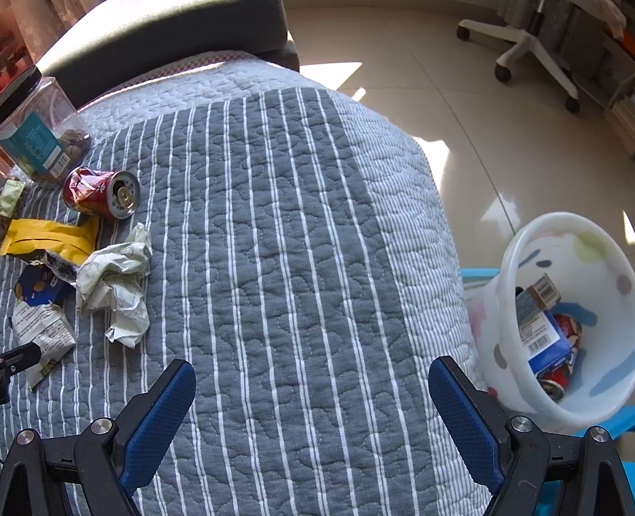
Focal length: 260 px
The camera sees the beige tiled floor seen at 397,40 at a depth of 89.2cm.
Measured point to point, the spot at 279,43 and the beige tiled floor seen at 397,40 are 78.7cm apart.
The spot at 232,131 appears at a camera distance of 29.0cm.
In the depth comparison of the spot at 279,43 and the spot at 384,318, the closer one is the spot at 384,318.
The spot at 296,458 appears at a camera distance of 17.3cm.
